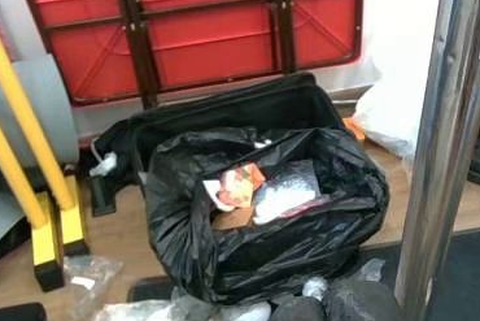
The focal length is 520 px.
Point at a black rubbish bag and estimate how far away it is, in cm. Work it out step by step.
Pixel: (230, 267)
Edges: (148, 215), (384, 215)
Size in pixels = 384 - 148 = 236 px
Real size ~ 49.1 cm
Depth = focal length * real size / size in pixels = 520 * 49.1 / 236 = 108.2 cm
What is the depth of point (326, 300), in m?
0.10
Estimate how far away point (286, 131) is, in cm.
130.6
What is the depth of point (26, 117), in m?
1.17
